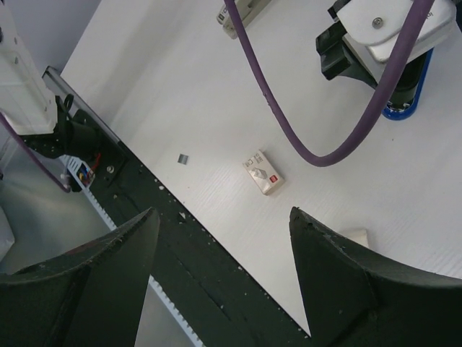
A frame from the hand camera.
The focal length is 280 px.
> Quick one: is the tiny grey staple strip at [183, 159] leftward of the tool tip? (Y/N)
Y
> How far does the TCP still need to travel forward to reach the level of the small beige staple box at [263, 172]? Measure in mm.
159 mm
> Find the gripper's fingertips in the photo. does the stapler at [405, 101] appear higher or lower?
higher
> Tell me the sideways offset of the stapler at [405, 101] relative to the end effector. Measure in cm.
right: 18.3 cm
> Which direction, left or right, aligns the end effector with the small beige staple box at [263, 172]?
right
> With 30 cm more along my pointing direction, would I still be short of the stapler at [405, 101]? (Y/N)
N
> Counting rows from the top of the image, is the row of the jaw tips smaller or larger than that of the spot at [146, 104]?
larger
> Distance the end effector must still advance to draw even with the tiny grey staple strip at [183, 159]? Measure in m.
0.232 m
